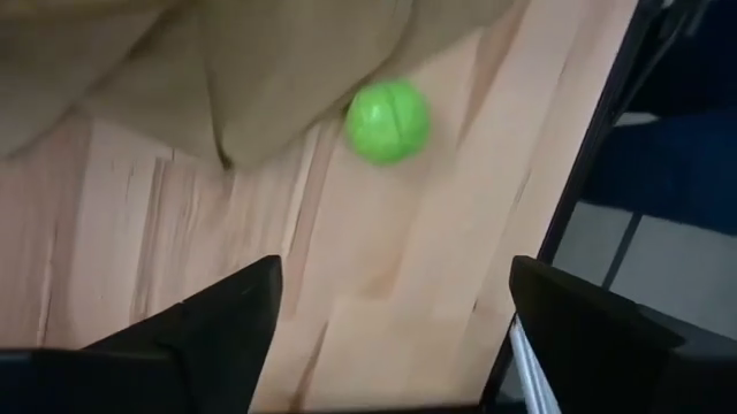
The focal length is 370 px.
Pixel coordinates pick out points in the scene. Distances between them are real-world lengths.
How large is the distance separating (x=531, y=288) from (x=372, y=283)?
0.674ft

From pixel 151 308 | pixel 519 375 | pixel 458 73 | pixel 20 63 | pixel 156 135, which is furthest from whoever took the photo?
pixel 519 375

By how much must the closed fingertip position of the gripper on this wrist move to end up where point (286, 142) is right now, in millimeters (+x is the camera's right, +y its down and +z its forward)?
(-62, -61, 120)

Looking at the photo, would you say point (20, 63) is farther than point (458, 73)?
No

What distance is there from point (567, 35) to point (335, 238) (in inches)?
9.58

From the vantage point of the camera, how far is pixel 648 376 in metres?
0.06

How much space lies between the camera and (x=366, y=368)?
0.32 meters

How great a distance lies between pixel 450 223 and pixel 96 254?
243 millimetres

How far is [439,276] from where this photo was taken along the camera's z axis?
318 millimetres

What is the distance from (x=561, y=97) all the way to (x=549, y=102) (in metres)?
0.01

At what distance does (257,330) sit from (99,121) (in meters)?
0.18

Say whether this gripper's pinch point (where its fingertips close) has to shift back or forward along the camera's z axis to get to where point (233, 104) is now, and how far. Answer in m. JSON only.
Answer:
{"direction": "forward", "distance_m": 0.101}

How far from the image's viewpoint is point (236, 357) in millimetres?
77

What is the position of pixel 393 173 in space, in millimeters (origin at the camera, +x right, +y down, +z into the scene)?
(16, -27, 272)

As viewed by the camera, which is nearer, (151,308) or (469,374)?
(151,308)

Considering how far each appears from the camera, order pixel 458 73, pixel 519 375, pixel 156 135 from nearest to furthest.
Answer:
pixel 156 135 → pixel 458 73 → pixel 519 375

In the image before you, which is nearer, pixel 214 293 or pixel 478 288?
pixel 214 293

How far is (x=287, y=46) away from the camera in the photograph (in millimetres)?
216

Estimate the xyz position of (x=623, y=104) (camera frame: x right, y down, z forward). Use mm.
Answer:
(229, -96, 334)

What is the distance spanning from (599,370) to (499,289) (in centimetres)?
29.1

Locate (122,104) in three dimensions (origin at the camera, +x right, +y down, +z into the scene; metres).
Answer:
(-0.129, -0.055, 0.192)

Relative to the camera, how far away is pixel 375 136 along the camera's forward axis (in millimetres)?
222

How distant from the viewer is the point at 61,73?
17.2 cm

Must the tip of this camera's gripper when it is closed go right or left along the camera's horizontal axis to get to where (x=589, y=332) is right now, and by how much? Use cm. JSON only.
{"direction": "right", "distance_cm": 3.4}

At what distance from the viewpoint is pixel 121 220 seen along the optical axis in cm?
21.4

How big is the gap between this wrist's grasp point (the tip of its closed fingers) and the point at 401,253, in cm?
18.7

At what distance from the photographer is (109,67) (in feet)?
0.57
